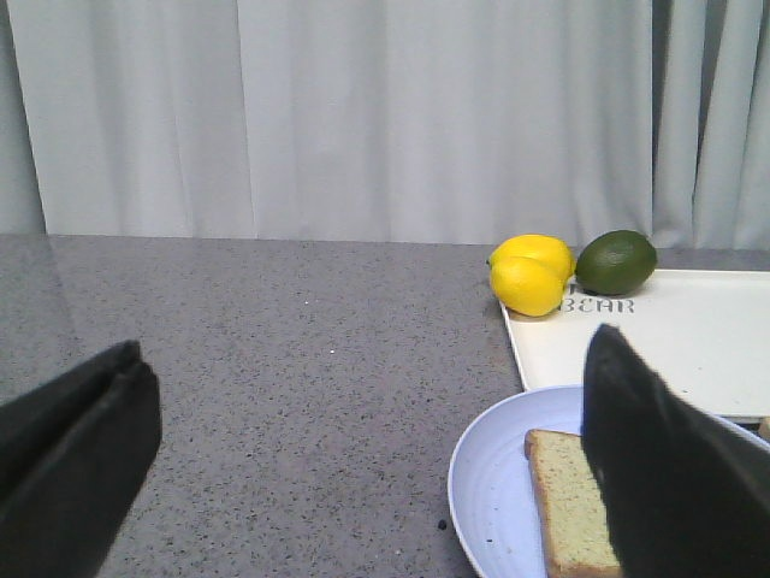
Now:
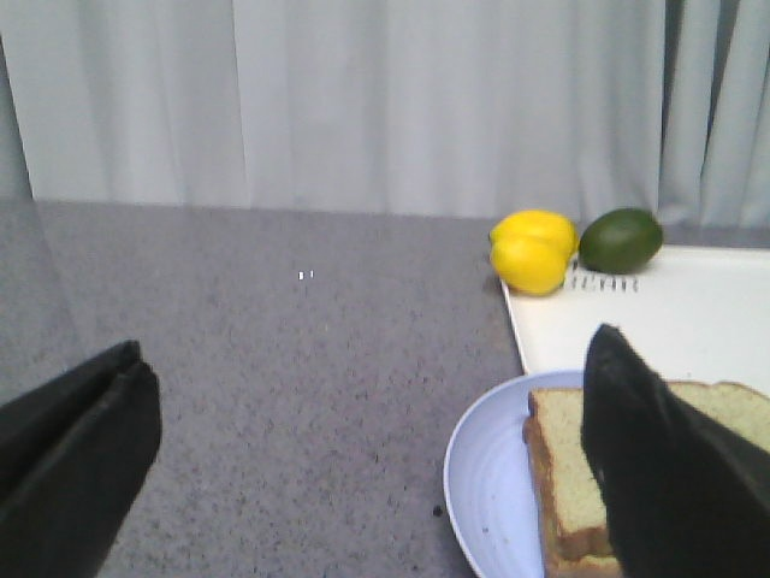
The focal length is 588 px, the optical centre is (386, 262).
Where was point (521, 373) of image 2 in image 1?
[521, 391]
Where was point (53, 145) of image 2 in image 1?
[66, 182]
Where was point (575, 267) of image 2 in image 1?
[572, 290]
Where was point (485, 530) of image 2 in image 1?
[489, 541]
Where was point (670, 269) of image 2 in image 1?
[666, 290]
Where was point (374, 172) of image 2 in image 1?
[376, 202]
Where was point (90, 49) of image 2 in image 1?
[103, 91]
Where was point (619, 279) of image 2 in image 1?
[615, 301]
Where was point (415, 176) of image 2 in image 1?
[416, 205]
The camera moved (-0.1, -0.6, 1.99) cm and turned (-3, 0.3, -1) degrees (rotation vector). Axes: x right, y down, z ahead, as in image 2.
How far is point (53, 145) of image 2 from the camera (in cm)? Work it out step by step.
Same point in image 1: (66, 182)
Lens distortion: small
Without the rotation = (66, 182) rotated by (3, -0.3, 1) degrees = (61, 144)
Disparity in x = 61 - 53 = 8 px, too small to triangulate
Estimated depth ≈ 75.4 cm
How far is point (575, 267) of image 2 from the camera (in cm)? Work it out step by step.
Same point in image 1: (572, 290)
Lens distortion: small
Without the rotation = (572, 290) rotated by (3, -0.3, 1) degrees = (568, 262)
Disparity in x = 568 - 575 = -7 px, too small to triangulate
Estimated depth ≈ 63.2 cm
